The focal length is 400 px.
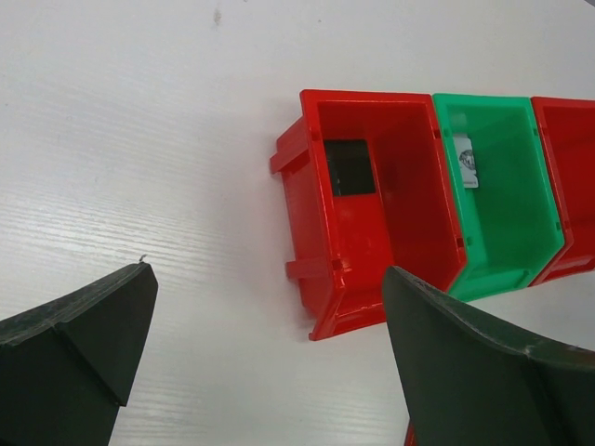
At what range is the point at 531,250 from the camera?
0.389 meters

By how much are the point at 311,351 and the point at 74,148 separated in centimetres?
24.2

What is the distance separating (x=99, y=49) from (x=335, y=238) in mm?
230

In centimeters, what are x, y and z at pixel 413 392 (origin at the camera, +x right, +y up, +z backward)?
(3.2, -4.8, -11.4)

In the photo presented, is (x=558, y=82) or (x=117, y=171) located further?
(x=558, y=82)

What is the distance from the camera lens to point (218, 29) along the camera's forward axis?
1.140ft

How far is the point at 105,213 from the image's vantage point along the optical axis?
28.5 cm

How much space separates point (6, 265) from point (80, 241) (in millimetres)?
47

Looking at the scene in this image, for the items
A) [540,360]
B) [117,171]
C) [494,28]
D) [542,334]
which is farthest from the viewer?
[494,28]

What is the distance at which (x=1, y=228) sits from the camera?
10.10 inches

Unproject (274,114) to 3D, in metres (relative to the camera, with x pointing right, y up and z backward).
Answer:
(-0.020, 0.095, -0.357)

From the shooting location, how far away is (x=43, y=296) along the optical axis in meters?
0.261

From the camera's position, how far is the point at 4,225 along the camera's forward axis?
25.8cm

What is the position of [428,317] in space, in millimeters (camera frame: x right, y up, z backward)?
(33, -24, -103)

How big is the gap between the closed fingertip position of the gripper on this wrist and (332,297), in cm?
13.1

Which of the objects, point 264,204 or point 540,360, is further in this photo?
point 264,204

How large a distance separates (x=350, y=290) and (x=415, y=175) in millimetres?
112

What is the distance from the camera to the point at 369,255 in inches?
14.71

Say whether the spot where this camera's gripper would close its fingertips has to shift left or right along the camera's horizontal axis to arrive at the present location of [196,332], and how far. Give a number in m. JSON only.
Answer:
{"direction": "left", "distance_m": 0.065}

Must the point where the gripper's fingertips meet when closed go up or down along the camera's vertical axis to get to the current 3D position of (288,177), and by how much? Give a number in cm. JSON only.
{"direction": "up", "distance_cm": 5.5}

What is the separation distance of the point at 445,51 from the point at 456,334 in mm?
454

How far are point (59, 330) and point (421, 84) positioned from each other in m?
0.434

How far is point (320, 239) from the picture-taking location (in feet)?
0.954

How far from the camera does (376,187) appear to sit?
38.8 centimetres

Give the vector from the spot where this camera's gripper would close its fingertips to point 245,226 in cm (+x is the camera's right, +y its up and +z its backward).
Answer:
(-3.1, 1.5, -18.0)

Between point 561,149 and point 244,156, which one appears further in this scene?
point 561,149

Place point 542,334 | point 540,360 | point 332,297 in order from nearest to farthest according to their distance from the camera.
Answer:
point 540,360 < point 332,297 < point 542,334
